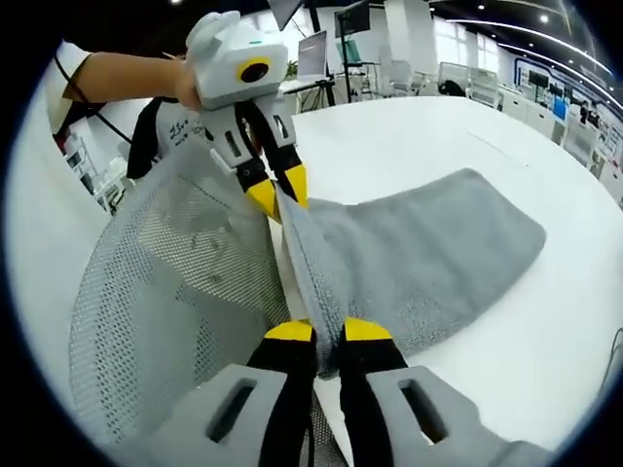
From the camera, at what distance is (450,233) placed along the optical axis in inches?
8.37

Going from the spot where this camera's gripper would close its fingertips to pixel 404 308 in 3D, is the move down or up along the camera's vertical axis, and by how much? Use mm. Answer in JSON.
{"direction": "down", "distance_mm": 21}

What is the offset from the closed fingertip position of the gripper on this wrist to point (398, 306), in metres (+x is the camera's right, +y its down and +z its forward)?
(0.062, 0.019, 0.048)

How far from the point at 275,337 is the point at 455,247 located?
0.211 m

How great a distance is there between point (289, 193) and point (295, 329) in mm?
129

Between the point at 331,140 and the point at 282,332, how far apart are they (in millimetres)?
496

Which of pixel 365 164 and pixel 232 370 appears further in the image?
pixel 365 164

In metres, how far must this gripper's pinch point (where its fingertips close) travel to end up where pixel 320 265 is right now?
0.034

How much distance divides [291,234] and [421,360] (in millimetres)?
160

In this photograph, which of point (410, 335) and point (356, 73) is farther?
point (356, 73)

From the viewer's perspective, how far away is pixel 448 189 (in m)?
0.252

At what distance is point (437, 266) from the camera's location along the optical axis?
0.627ft

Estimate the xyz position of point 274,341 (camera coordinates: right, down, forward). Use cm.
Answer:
(-2.1, 5.1, 8.0)

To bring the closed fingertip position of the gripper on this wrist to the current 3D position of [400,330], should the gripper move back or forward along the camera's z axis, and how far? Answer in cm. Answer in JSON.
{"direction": "forward", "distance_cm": 3.1}

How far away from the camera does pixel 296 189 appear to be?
0.189m

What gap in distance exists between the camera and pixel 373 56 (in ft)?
10.992

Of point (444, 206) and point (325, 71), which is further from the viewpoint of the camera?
point (325, 71)

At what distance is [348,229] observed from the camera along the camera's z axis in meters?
0.245

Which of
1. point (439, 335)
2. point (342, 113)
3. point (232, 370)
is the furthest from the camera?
point (342, 113)

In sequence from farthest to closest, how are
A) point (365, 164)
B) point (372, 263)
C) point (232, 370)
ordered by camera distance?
point (365, 164)
point (372, 263)
point (232, 370)

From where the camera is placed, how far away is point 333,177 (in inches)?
14.56

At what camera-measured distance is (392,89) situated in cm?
270.8

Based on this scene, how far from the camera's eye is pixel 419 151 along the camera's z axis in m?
0.394

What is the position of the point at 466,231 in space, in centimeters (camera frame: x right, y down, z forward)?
(18.1, 0.4, 20.9)

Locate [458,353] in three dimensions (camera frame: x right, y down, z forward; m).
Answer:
(0.131, 0.119, 0.134)

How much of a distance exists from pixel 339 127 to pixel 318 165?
0.238 metres

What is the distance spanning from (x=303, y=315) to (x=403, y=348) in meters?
0.107
